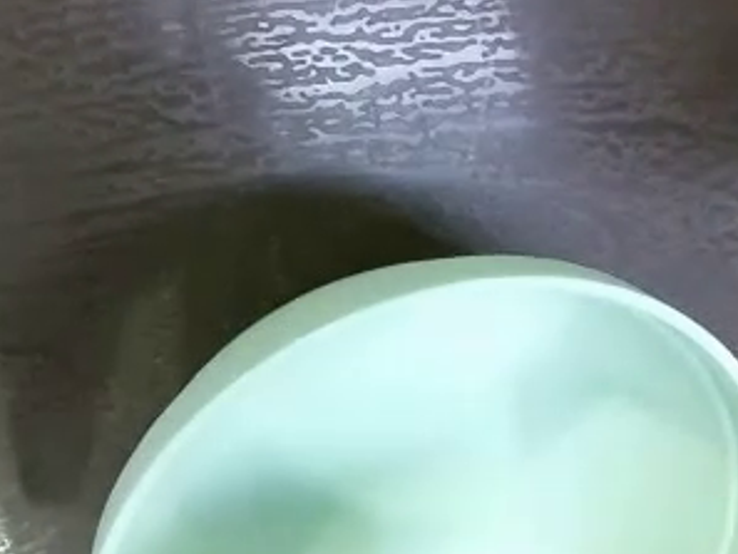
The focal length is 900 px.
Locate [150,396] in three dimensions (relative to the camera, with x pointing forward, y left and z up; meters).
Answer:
(0.162, 0.040, -0.022)

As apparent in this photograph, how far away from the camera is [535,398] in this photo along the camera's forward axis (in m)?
0.162

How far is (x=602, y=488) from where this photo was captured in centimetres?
17.3

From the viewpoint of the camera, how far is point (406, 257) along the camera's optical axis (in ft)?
0.546

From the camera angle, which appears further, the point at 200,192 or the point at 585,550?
the point at 585,550

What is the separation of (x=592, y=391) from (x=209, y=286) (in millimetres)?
72

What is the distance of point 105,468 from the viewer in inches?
6.48

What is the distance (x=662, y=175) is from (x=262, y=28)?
0.276 feet

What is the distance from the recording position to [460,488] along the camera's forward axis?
17.0 cm

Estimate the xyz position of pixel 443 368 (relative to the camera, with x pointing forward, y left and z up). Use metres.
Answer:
(0.155, -0.013, -0.016)

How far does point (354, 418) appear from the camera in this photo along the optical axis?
0.512ft

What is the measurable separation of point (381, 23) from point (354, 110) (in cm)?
1.6

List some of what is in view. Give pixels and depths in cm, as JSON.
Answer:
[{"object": "bowl", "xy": [436, 525], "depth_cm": 17.2}]

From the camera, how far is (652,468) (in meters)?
0.169

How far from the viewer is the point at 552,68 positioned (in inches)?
6.36

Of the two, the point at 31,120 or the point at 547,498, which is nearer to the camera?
the point at 31,120

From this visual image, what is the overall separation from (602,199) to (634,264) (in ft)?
0.054
